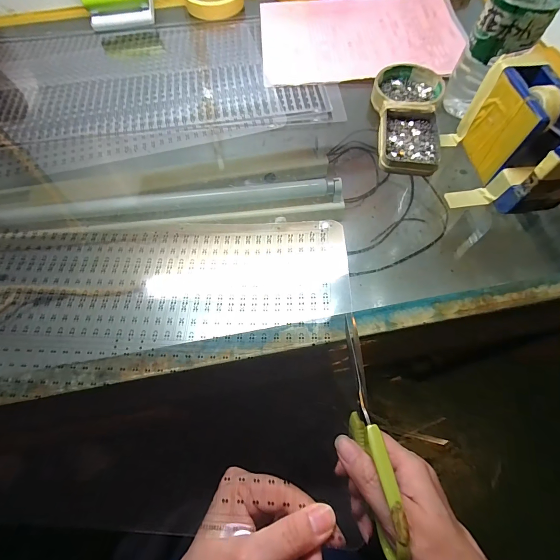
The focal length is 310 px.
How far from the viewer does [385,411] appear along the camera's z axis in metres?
0.947

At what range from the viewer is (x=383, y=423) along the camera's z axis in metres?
0.939

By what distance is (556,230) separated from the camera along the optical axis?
19.76 inches

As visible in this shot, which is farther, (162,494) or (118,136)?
(162,494)

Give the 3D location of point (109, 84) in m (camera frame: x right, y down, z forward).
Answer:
(-0.237, -0.271, 0.420)

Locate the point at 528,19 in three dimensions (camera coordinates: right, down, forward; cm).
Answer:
(22.6, -23.8, 28.8)

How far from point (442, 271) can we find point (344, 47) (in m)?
0.363

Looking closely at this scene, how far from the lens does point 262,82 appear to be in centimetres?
41.8

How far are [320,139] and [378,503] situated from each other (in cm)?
49.6

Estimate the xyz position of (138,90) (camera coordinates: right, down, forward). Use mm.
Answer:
(-193, -257, 412)

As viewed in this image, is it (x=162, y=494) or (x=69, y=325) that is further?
(x=162, y=494)

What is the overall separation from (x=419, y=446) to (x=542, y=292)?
0.808 m

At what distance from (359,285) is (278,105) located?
0.890ft

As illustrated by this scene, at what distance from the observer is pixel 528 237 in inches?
19.94

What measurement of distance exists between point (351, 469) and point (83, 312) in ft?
1.011

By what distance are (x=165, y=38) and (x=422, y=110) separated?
40.7cm

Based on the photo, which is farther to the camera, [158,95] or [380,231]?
[380,231]

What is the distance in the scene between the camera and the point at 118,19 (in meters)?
0.481

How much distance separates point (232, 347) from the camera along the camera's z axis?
263 mm

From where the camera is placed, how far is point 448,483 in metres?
0.888

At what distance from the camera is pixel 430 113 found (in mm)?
363

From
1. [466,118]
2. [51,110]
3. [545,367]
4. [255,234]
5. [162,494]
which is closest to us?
[255,234]

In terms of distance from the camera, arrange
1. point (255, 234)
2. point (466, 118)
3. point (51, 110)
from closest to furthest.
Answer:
point (255, 234)
point (466, 118)
point (51, 110)
